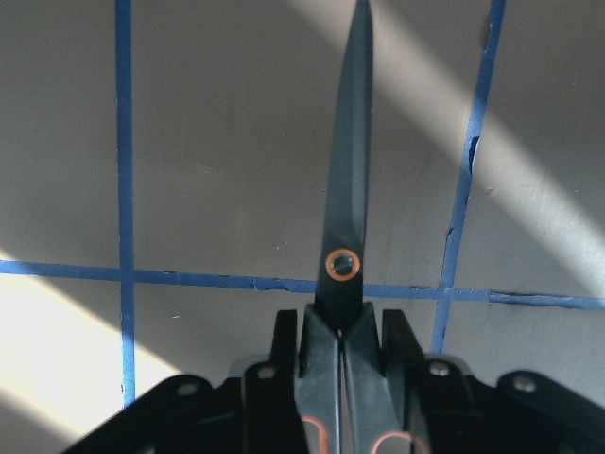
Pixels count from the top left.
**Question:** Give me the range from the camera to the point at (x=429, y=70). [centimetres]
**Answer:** 29.2 centimeters

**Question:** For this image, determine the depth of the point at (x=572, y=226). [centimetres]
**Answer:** 32.8 centimeters

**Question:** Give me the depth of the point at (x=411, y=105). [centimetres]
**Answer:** 29.7 centimeters

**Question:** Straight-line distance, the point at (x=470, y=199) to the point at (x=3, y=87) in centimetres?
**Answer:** 31.8 centimeters

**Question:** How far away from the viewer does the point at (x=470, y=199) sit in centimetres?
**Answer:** 31.7 centimeters

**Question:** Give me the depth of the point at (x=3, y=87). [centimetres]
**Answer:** 27.7 centimeters

